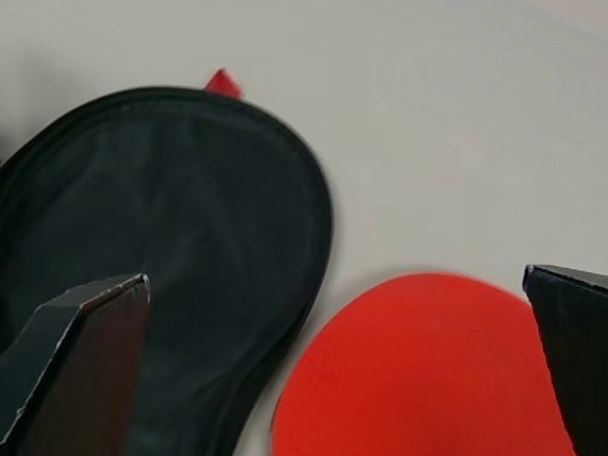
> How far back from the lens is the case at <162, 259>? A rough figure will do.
275 mm
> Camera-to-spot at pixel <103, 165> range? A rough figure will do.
299 mm
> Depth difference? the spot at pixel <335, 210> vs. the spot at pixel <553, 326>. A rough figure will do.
221 mm
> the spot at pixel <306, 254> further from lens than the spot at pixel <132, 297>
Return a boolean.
true
